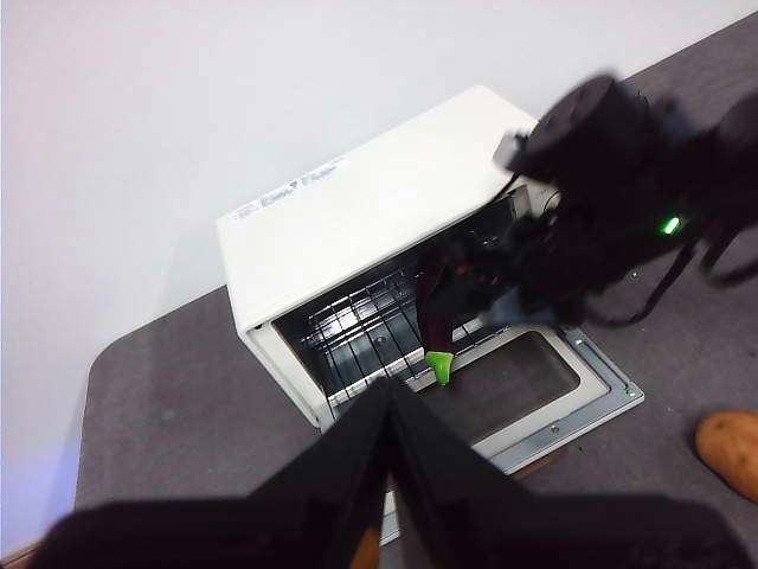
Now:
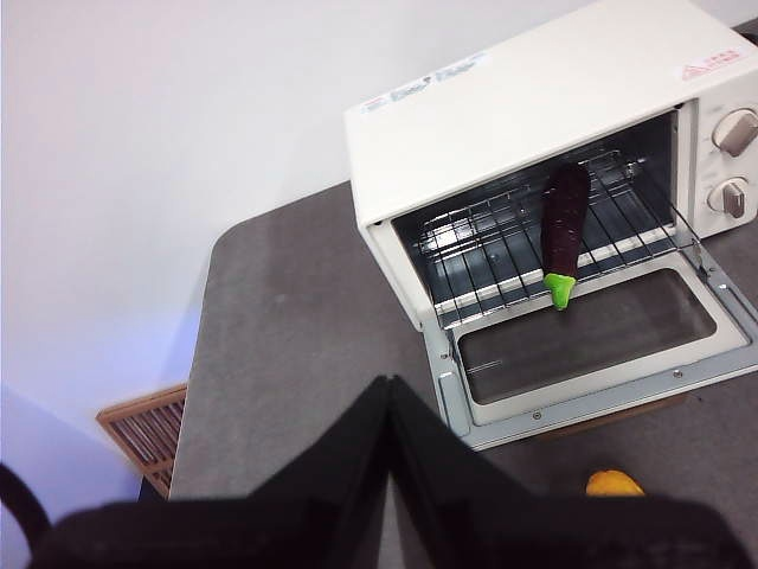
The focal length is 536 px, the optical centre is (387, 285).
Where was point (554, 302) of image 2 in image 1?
[437, 378]
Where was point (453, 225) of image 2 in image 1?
[336, 315]
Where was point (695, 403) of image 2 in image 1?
[577, 453]
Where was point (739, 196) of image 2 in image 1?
hidden
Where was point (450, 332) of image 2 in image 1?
hidden
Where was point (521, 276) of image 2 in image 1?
[405, 357]
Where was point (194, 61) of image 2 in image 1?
[54, 183]
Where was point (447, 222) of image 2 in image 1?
[331, 313]
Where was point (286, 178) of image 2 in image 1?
[164, 288]
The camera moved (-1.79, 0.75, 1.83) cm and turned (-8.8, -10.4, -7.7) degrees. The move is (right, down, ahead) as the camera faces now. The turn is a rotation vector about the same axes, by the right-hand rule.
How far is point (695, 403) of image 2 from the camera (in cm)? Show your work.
Same point in image 1: (577, 453)
Lens distortion: small
Corrected for the turn = (577, 453) rotated by (8.8, 10.4, 7.7) degrees = (664, 407)
Disparity in x = 664 - 695 = -31 px
Pixels from centre = 664 - 387 = 277 px
Depth = (focal length * move right - pixels from centre * move ahead) / disparity = (536 * (-1.79) - 277 * 1.83) / (-31) = (-959.44 - 506.91) / (-31) = -1466.35 / (-31) = 47.3 cm
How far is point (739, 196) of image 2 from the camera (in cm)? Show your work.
Same point in image 1: hidden, so can't triangulate
Estimated depth ≈ 49.1 cm
